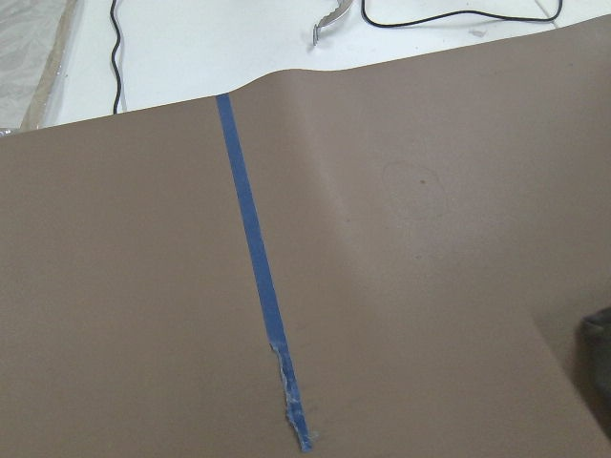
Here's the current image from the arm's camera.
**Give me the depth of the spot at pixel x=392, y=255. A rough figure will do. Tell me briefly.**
Roughly 282 mm from the viewpoint.

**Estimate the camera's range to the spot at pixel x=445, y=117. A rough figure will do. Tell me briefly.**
334 mm from the camera.

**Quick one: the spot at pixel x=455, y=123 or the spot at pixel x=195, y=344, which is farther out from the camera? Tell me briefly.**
The spot at pixel x=455, y=123.

